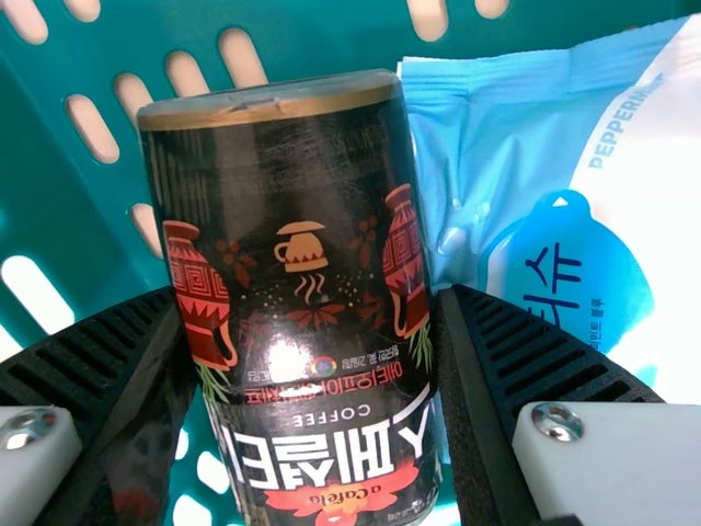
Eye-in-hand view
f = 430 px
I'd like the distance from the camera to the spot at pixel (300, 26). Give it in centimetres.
From where the picture was taken, the spot at pixel (300, 26) is about 11.6 centimetres away.
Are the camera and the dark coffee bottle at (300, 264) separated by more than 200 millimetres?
no
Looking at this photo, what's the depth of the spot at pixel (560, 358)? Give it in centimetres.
The spot at pixel (560, 358) has a depth from the camera of 8.5 centimetres.
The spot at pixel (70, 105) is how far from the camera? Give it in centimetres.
Along the camera's viewing axis, the spot at pixel (70, 105) is 12.4 centimetres out.
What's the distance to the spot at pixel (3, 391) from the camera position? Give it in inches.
The spot at pixel (3, 391) appears at a camera distance of 3.0 inches.
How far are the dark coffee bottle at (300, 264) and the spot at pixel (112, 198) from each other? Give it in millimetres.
The vector from the dark coffee bottle at (300, 264) to the spot at pixel (112, 198) has a length of 86 millimetres.
